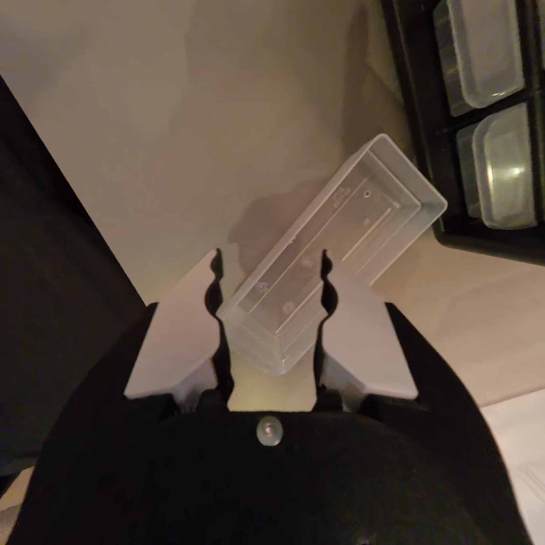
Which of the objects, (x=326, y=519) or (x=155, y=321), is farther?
(x=155, y=321)

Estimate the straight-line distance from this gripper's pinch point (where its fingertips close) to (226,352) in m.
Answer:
0.087

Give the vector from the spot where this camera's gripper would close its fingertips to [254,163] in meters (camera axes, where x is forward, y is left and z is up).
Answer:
(0.001, 0.013, 0.058)

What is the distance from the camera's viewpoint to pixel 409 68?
128 millimetres

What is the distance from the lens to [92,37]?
0.131 m

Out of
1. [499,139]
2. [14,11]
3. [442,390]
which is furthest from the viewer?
[14,11]

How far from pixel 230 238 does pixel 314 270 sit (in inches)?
2.65

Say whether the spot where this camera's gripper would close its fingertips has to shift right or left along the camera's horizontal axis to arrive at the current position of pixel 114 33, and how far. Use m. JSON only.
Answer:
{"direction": "left", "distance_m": 0.091}

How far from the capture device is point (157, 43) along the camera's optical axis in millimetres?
133

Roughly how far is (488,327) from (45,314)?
36.3 cm

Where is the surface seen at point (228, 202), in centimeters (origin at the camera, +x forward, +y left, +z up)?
(15.9, 3.0, 4.9)

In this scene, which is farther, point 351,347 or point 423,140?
point 423,140

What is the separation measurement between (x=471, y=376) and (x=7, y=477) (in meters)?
0.520

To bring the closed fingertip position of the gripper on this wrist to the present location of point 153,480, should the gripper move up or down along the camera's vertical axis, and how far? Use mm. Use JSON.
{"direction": "down", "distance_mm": 53}

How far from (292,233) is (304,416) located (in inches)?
4.94

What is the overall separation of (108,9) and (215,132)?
0.081 meters

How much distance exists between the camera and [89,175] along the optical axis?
150 millimetres

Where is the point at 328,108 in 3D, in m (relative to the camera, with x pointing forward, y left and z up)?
(0.146, -0.036, 0.105)

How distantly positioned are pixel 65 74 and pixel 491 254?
265 mm

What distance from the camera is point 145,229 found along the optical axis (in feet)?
0.527

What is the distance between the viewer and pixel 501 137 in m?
0.105

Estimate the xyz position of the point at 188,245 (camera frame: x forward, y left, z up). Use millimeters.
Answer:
(165, 61, 20)

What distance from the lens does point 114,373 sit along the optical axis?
0.212 ft

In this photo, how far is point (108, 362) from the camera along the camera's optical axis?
2.65 inches

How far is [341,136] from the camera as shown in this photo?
151mm

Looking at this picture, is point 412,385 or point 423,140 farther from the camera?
point 423,140

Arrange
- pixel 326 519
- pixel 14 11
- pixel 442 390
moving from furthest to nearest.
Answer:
pixel 14 11
pixel 442 390
pixel 326 519
